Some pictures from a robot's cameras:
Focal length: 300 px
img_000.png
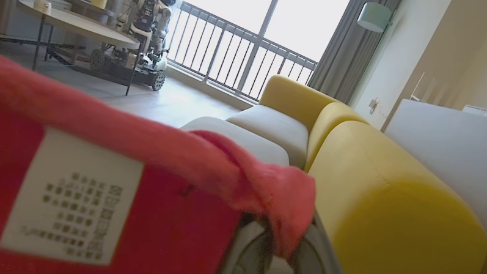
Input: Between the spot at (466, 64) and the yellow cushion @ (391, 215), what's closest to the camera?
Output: The yellow cushion @ (391, 215) is closest.
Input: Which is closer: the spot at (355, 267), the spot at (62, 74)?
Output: The closer one is the spot at (355, 267).
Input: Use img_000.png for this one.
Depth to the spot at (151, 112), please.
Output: Looks like 7.6ft.
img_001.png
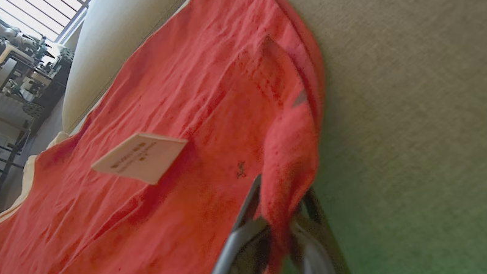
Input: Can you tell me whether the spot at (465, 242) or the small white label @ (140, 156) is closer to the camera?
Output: The spot at (465, 242), it seems.
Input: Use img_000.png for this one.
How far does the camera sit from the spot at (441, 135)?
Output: It's about 3.1ft away.
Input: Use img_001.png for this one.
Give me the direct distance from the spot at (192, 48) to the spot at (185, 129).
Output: Roughly 0.2ft in a straight line.
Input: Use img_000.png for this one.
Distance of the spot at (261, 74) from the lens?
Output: Estimated at 11.2ft.
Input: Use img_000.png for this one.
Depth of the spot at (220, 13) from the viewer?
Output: It's 11.2ft away.
